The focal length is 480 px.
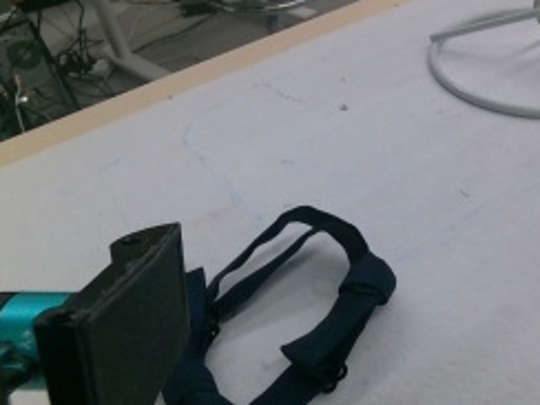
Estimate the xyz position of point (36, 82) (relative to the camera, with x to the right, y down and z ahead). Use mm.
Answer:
(-677, -348, 1507)

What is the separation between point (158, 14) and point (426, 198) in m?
2.244

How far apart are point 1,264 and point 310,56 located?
0.777 ft

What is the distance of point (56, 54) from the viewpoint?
200.0 cm

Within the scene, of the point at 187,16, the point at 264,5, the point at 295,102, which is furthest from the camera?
the point at 187,16

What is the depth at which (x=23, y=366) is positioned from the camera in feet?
0.244

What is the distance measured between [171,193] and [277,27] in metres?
1.122

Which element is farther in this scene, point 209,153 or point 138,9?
point 138,9

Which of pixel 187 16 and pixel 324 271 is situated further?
pixel 187 16

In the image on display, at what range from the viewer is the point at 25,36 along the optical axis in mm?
1431

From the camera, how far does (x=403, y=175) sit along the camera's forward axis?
245 millimetres

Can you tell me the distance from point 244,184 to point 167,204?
42mm

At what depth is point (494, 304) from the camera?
0.181 metres

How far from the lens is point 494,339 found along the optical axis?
0.171m

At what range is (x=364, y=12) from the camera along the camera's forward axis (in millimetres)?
440

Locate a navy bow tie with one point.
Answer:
(297, 328)

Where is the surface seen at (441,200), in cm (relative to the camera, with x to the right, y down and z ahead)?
(8.4, -0.1, 22.8)

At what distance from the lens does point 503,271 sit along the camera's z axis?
19.2 cm
